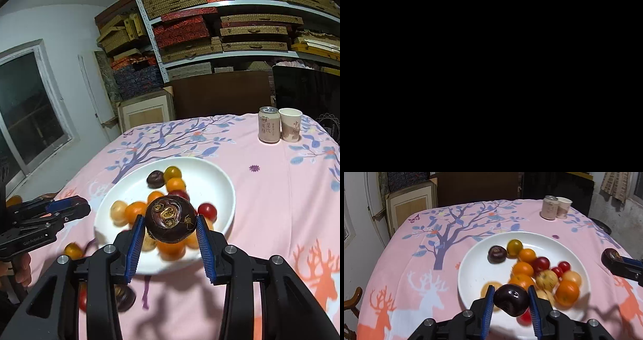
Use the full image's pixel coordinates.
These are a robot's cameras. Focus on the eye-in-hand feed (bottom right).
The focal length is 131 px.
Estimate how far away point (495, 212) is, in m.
0.495
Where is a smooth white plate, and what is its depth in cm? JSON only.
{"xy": [474, 270], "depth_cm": 25.5}
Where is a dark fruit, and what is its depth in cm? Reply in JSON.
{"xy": [511, 302], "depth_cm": 10.3}
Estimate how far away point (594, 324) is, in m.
0.061
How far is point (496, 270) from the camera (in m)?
0.270
